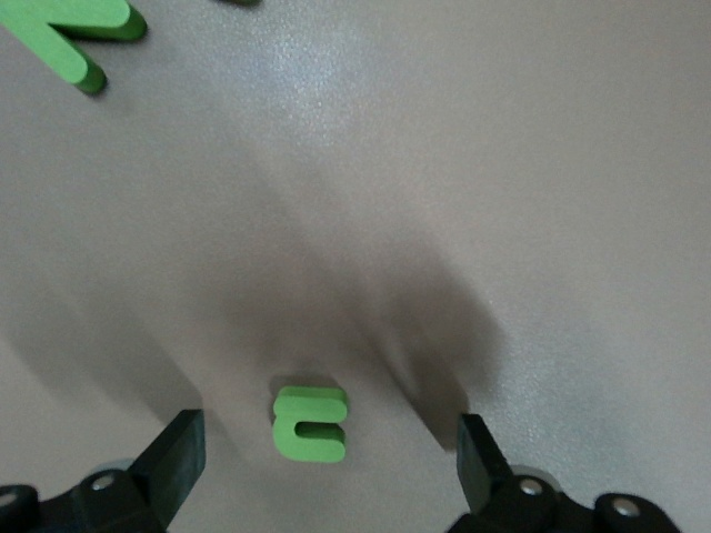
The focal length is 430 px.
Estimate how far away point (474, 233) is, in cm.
13.8
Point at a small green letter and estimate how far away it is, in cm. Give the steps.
Position in the image: (309, 411)
Edge pixels: (307, 461), (311, 388)
Apparent size = √((311 - 307)² + (461 - 388)²) = 73 px
True size ≈ 2.5 cm
Depth = focal length × true size / apparent size = 430 × 2.5 / 73 = 14.7 cm
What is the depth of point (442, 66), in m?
0.129
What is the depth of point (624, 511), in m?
0.094
